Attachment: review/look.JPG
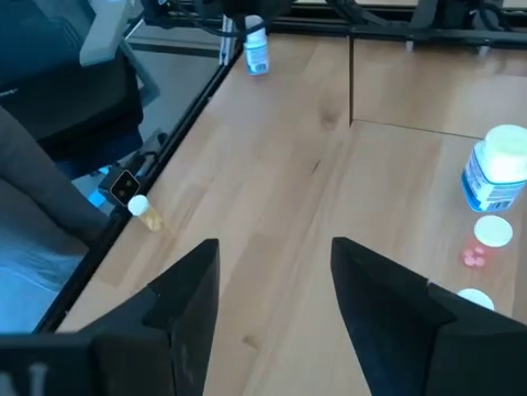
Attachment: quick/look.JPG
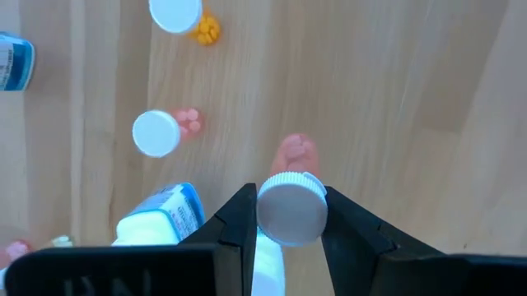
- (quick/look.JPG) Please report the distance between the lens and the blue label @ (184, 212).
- 19.7 cm
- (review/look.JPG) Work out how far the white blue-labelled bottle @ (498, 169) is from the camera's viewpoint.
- 32.6 cm
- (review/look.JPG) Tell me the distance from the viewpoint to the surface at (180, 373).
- 6.2 cm
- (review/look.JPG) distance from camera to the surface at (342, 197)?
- 42.1 cm
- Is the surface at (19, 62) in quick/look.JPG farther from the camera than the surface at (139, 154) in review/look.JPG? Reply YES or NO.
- NO
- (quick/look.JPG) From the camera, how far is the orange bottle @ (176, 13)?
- 13.9 cm
